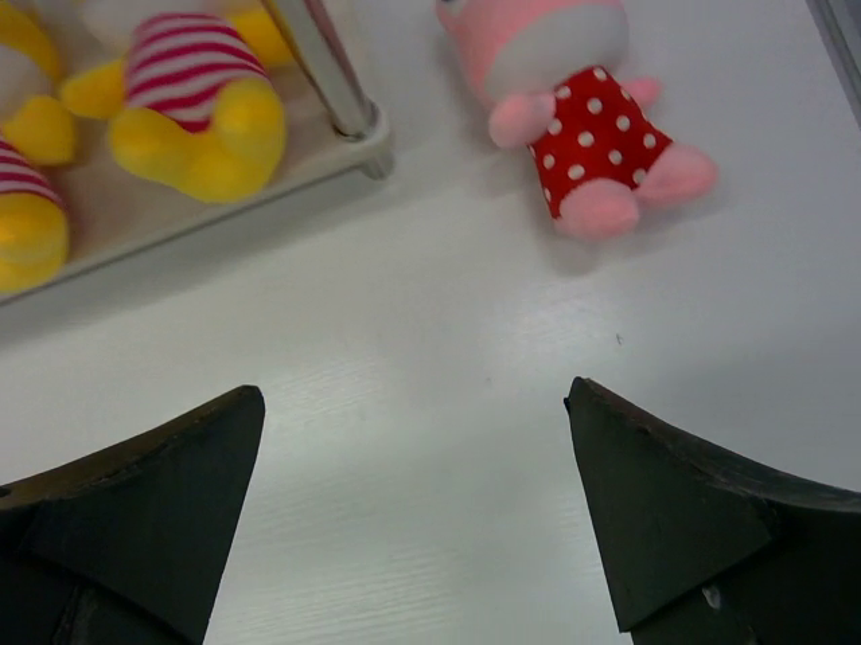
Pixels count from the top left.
> Given the gripper's current pointing direction, how far ahead of the fingertips is the red polka-dot outfit at <579, 121> (mm)?
205 millimeters
> Do we move right or left to line up with the red polka-dot outfit at <579, 121>?
right
